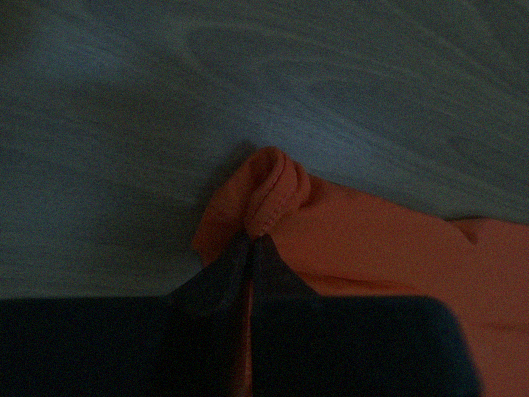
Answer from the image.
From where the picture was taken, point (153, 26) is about 5 inches away.
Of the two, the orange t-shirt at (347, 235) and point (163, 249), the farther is the orange t-shirt at (347, 235).
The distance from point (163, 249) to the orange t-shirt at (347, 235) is 4 inches.
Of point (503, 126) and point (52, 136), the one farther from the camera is point (503, 126).
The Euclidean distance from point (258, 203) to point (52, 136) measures 3 inches.
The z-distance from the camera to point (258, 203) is 5 inches.
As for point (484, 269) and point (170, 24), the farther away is point (484, 269).
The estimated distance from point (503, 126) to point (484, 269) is 4 inches.
